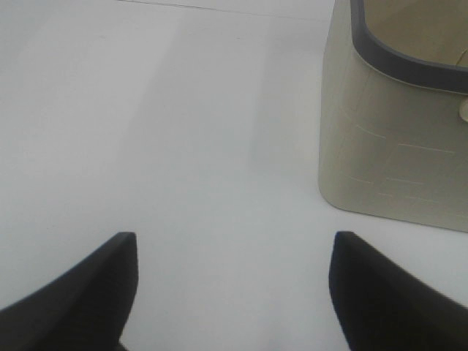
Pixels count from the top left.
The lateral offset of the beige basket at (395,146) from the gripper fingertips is 148 millimeters right.
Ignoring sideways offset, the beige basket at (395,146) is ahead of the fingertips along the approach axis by 207 millimeters.
